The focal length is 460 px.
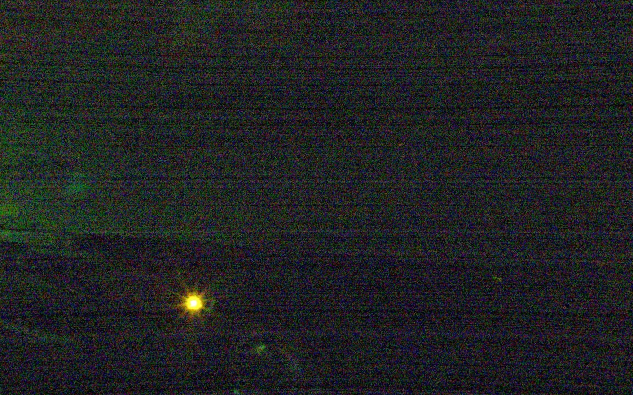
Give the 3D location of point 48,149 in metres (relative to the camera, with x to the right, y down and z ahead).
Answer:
(-1.86, -0.32, 3.26)

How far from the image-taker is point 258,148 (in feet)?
7.45

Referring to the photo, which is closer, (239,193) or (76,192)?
(239,193)

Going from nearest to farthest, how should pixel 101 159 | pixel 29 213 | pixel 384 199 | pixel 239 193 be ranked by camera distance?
pixel 384 199, pixel 239 193, pixel 101 159, pixel 29 213

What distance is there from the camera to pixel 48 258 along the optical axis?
3732mm

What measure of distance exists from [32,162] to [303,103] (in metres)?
2.37

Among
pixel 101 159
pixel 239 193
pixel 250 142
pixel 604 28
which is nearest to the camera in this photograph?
pixel 604 28

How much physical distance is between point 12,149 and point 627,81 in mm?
3879

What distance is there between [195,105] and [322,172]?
31.6 inches

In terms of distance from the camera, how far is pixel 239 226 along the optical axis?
232 centimetres

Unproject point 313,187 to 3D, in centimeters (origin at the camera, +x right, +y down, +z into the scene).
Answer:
(-1, -5, 209)

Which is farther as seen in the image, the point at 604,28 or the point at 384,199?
the point at 384,199

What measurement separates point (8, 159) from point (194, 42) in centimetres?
206

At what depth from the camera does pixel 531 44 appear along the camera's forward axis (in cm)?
159

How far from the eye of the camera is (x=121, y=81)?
2.81 metres

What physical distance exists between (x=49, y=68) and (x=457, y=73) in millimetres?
2864

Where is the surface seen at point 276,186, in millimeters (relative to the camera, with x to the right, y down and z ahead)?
(-188, -49, 2211)

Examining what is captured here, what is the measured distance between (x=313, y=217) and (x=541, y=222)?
0.94 metres

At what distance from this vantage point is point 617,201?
1.46 metres

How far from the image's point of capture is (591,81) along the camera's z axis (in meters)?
1.51

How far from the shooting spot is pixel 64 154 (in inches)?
125

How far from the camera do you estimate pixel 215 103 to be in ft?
7.28

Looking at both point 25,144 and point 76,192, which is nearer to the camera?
point 76,192
